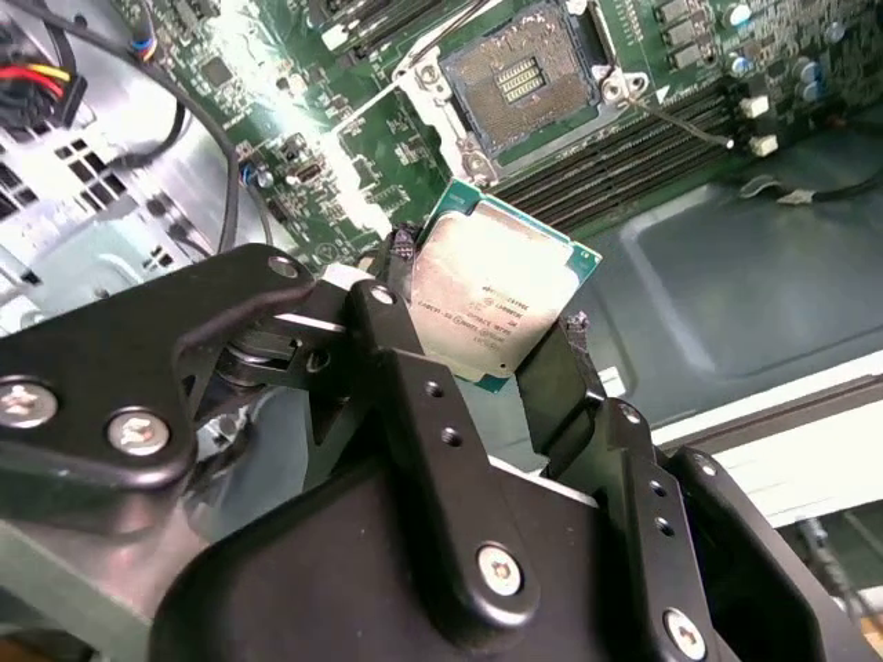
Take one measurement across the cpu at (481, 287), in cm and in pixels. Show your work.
Physical span ≈ 4.3 cm
Opposite edges: (418, 249), (550, 328)
Apparent span = √((550 − 418)² + (328 − 249)²) = 154 px
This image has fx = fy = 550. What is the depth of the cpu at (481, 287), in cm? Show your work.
Depth = focal length × physical span ÷ apparent span = 550 × 4.3 ÷ 154 = 15.4 cm
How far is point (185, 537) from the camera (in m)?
0.06
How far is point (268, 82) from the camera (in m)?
0.25
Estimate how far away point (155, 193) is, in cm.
30.0
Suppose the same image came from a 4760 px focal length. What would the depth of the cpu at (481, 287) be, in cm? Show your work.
Depth = focal length × physical span ÷ apparent span = 4760 × 4.3 ÷ 154 = 132.9 cm
